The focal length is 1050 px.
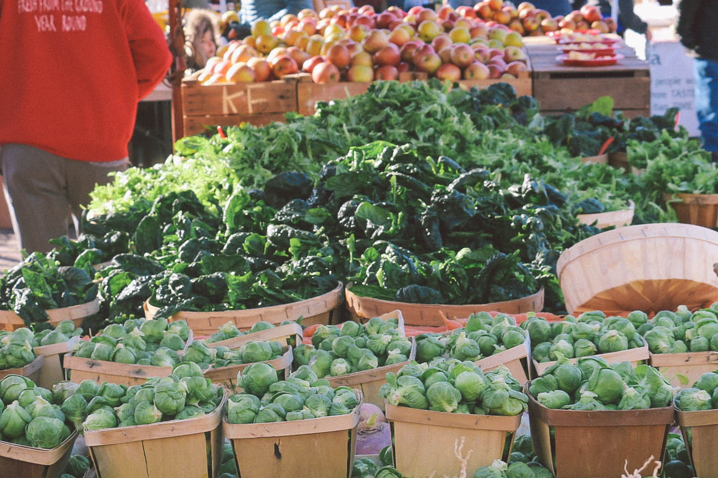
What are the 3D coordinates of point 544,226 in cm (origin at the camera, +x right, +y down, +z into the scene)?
(78, -5, 437)

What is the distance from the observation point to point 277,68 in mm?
6949

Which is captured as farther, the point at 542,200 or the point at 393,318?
the point at 542,200

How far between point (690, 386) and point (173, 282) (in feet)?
6.81

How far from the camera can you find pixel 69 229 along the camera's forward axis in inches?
230

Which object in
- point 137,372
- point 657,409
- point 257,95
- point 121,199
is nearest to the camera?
point 657,409

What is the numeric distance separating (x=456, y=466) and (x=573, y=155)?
3.77 meters

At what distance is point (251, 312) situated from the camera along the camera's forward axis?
3.82m

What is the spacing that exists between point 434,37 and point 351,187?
10.1 feet

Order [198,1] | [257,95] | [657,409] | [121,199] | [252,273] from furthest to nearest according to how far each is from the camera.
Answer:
[198,1], [257,95], [121,199], [252,273], [657,409]

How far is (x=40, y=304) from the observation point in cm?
411

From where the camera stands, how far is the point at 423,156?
194 inches

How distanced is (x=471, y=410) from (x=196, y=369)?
30.4 inches

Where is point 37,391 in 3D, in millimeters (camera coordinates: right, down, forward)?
(-894, 427, 2943)

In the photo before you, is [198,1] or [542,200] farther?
[198,1]

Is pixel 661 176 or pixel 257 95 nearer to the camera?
pixel 661 176

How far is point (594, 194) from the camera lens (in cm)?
518

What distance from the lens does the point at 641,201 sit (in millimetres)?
5474

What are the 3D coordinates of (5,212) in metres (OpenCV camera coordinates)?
(-2.96, -0.22, 8.94)

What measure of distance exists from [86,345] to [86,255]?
1.37 m

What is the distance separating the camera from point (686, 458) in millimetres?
2832

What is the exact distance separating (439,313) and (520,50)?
401 cm

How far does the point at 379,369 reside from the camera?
314cm
